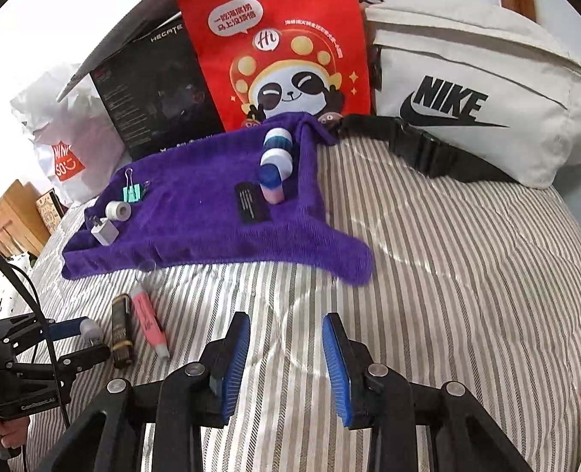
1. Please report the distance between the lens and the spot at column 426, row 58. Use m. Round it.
0.23m.
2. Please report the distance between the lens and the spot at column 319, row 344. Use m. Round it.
0.16m.
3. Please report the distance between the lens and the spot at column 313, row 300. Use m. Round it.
0.19m.
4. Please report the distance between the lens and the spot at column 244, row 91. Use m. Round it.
0.33m.
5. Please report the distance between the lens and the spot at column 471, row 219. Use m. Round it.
0.21m.
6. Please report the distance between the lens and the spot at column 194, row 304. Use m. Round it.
0.21m.
